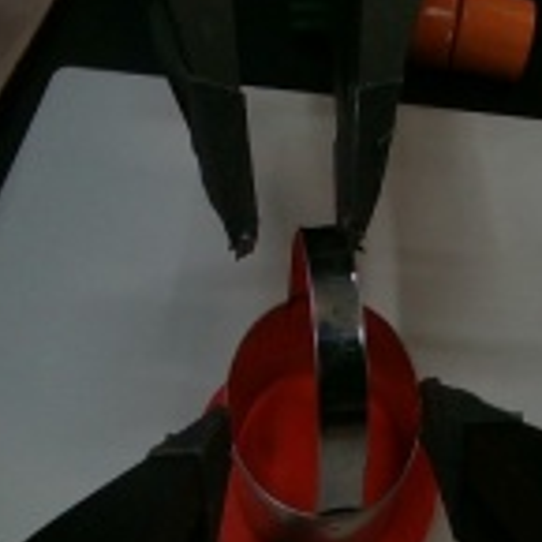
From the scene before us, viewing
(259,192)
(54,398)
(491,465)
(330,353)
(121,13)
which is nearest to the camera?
(491,465)

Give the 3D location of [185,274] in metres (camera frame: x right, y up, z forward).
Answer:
(-0.034, -0.001, 0.235)

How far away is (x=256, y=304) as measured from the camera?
22.7 centimetres

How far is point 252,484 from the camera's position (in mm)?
153

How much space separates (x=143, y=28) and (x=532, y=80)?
0.211 metres

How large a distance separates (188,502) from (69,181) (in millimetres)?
185

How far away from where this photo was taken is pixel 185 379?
0.685ft

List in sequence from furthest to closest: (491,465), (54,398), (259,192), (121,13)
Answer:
(121,13)
(259,192)
(54,398)
(491,465)

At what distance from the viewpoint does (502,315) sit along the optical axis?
0.223m

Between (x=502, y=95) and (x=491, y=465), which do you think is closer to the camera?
(x=491, y=465)

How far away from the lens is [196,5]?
0.488 feet

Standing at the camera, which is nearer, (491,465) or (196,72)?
(491,465)

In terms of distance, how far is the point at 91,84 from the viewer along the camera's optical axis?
0.302 m

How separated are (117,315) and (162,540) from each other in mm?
141

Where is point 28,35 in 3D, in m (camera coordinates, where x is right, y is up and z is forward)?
(-0.122, 0.089, 0.309)

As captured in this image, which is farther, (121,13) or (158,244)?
(121,13)

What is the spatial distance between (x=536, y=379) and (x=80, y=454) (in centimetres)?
16.1

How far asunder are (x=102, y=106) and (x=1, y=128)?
0.046 metres

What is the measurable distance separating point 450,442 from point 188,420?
103mm

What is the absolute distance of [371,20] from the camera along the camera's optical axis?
0.153 m

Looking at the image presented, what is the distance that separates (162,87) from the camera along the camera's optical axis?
0.984ft

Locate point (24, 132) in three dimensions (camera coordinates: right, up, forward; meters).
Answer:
(-0.114, 0.048, 0.282)

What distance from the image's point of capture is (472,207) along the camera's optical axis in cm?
25.5
